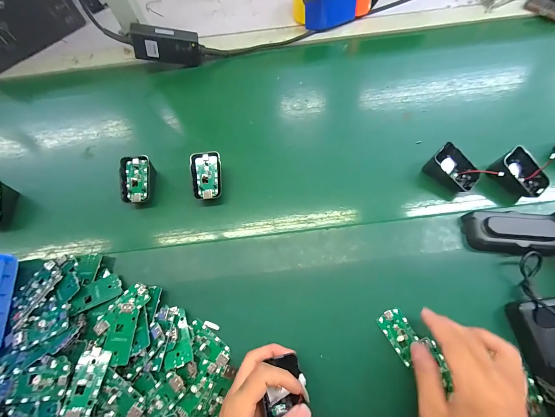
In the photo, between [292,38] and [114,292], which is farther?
[292,38]

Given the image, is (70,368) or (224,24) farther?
(224,24)

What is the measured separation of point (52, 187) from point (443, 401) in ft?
2.023

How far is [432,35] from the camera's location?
62.2 cm

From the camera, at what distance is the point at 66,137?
1.498ft

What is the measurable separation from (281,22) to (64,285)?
24.23 inches

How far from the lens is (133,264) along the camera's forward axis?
0.367 m

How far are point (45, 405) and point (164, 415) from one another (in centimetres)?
11.5

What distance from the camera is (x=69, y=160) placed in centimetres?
45.6

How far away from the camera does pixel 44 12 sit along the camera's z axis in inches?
24.00

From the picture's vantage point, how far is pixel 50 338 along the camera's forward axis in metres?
0.277

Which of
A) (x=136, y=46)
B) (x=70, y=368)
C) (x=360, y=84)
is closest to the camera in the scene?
(x=70, y=368)

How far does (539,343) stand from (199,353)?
0.375m

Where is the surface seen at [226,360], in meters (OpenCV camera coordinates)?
(-0.058, 0.175, 0.290)

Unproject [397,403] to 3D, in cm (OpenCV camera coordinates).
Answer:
(13.1, 21.3, 27.6)

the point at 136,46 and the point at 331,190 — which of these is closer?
the point at 136,46

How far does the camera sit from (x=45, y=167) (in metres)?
0.442

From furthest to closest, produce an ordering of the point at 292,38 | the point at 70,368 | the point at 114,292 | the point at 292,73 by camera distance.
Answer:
the point at 292,73
the point at 292,38
the point at 114,292
the point at 70,368

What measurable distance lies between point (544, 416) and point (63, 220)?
714mm

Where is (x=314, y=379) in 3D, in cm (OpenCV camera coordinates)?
(4.5, 20.3, 30.0)

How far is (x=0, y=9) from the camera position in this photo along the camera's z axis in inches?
19.43

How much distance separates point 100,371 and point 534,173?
0.593 meters

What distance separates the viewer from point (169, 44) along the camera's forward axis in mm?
461
